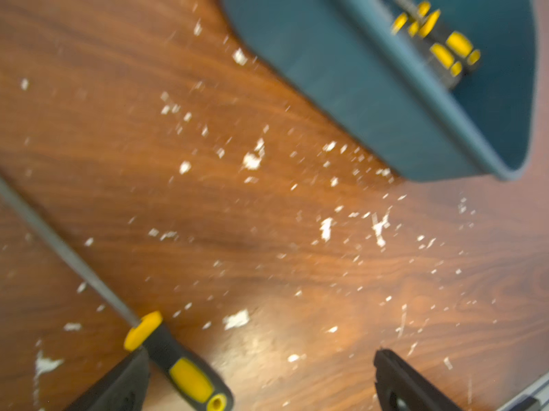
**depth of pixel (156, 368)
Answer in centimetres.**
about 10.1 centimetres

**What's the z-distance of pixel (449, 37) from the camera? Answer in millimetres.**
about 218 millimetres

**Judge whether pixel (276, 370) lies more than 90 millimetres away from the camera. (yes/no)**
yes

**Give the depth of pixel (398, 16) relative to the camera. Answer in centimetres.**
about 20.8 centimetres

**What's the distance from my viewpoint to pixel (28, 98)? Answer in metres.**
about 0.088 metres

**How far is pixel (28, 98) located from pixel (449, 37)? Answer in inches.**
about 11.5 inches

